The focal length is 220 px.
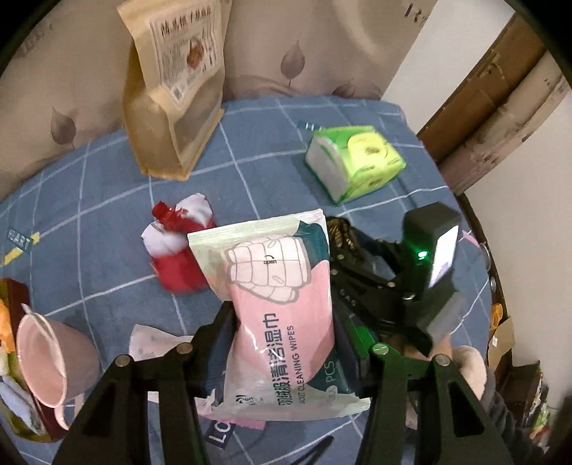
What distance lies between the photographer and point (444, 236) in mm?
128

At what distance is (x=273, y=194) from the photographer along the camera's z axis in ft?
0.945

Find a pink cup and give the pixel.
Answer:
[47, 358]

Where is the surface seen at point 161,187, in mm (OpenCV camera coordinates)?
(-163, -80, 257)

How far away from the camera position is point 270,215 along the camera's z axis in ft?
0.905

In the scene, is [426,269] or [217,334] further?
[426,269]

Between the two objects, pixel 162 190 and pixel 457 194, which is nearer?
pixel 162 190

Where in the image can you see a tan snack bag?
(175,89)

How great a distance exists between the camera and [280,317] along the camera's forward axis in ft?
0.334

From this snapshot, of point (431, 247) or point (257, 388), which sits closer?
point (257, 388)

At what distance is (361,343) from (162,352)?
0.191 m

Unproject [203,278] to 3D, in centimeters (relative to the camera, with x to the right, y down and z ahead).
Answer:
(-7.5, 3.1, 19.9)

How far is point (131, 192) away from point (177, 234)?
13.6 cm

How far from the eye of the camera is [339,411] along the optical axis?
95 mm

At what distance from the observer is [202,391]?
0.197ft

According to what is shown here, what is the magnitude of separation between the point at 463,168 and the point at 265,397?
1.735 meters

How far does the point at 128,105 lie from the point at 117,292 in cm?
20.7

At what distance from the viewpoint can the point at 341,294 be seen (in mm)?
197

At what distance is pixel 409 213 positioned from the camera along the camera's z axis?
14.0 cm

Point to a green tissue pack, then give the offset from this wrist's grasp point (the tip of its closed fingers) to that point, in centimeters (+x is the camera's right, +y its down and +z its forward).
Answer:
(354, 161), offset (9.2, -14.3, 12.3)
